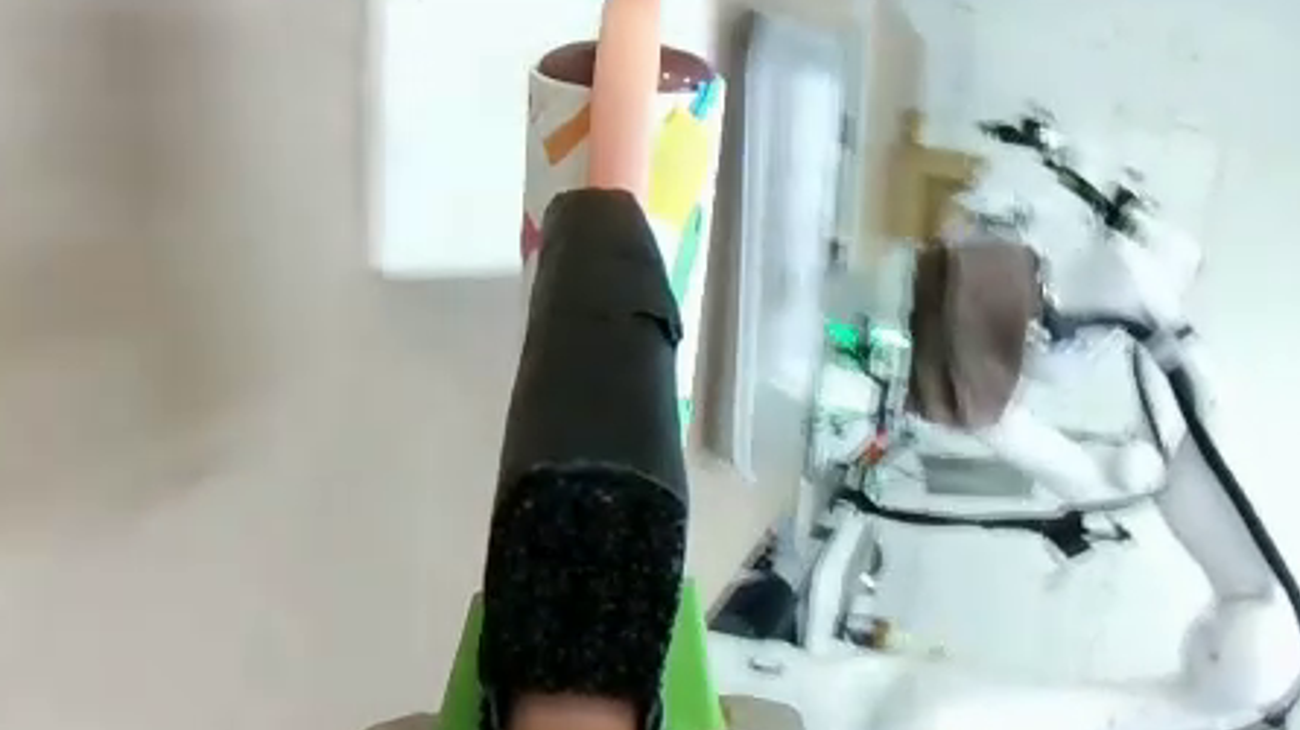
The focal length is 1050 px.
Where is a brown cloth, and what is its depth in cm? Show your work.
Pixel: (980, 287)
Edge pixels: (970, 428), (976, 244)
Apparent size = sqrt((976 - 970)^2 + (428 - 244)^2) = 184 px
Actual size: about 14.4 cm
Distance = focal length * actual size / apparent size = 1050 * 14.4 / 184 = 82.2 cm
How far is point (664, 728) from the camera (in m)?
0.112
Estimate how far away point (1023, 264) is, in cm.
77.5
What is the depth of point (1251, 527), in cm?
90.0
